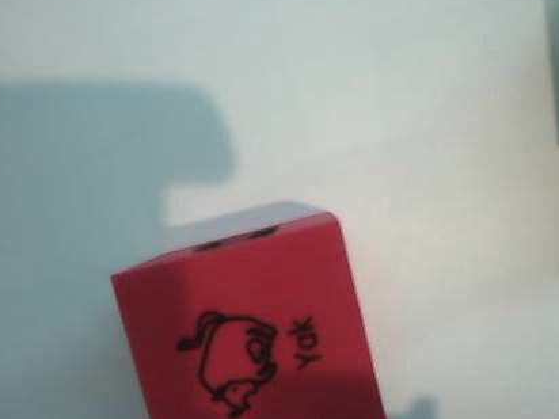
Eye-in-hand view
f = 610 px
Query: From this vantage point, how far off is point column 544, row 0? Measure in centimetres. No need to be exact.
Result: 17 centimetres.
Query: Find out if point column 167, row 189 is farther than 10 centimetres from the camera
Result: yes
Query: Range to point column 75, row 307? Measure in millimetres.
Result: I'd say 183 millimetres.
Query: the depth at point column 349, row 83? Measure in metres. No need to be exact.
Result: Somewhere near 0.18 metres.
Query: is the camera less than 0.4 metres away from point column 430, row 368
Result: yes
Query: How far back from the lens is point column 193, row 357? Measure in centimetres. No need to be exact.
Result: I'd estimate 13 centimetres.
